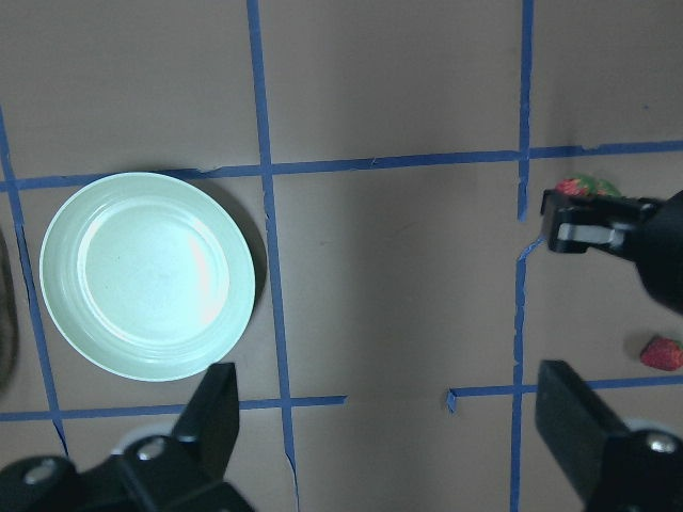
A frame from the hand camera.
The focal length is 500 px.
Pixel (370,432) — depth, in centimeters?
52.1 centimeters.
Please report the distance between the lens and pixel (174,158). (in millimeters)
456 millimeters.
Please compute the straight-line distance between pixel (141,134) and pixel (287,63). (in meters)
0.147 meters.
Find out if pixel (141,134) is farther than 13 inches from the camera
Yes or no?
Yes.
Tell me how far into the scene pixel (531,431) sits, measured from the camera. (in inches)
20.6 inches.
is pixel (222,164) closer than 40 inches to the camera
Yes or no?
Yes.
